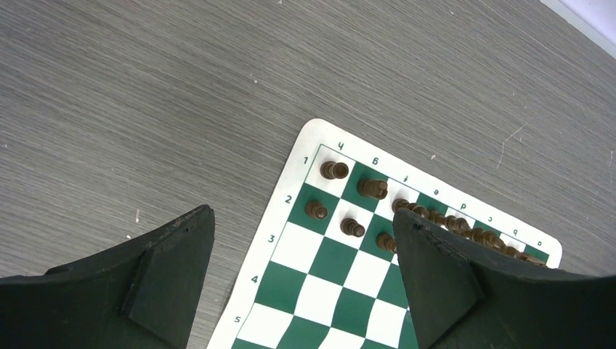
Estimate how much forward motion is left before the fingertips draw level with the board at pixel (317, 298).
approximately 16 mm
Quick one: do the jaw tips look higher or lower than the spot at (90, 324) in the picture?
higher
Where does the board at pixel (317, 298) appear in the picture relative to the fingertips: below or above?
below
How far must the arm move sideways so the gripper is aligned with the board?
right by 12 mm
